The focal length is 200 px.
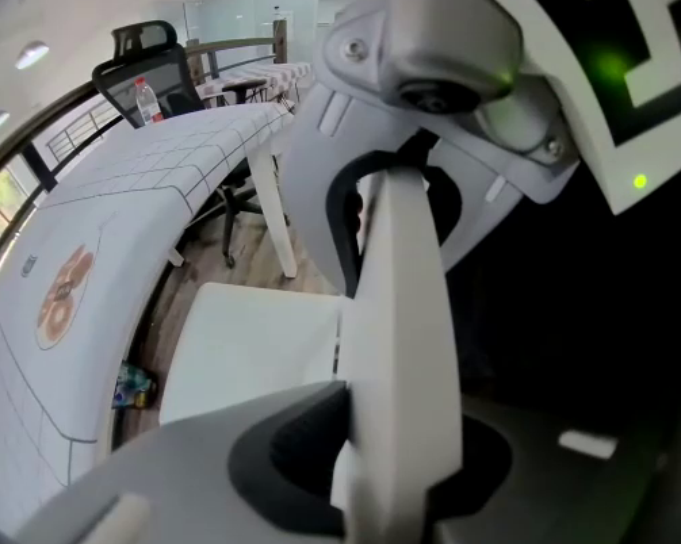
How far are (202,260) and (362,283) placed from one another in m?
1.236

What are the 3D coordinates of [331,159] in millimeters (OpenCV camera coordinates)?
(-4, -41, 69)

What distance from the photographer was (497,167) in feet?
0.201

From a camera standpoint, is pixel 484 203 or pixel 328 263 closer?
pixel 484 203

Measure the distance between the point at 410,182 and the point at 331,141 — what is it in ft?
0.150

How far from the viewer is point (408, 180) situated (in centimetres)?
9.1

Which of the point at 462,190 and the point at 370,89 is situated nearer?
the point at 370,89

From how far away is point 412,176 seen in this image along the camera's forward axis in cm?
8.8

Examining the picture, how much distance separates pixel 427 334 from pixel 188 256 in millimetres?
1360

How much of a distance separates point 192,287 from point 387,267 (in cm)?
120.1

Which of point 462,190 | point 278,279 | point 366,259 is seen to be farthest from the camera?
point 278,279

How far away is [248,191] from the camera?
1155mm

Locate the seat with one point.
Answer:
(247,355)

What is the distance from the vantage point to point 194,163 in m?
0.261

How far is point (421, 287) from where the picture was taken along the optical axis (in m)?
0.071

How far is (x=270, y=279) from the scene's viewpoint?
100.3cm

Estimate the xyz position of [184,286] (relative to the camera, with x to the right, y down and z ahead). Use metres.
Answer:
(-0.841, 0.070, 0.970)

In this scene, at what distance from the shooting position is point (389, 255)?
0.251 ft
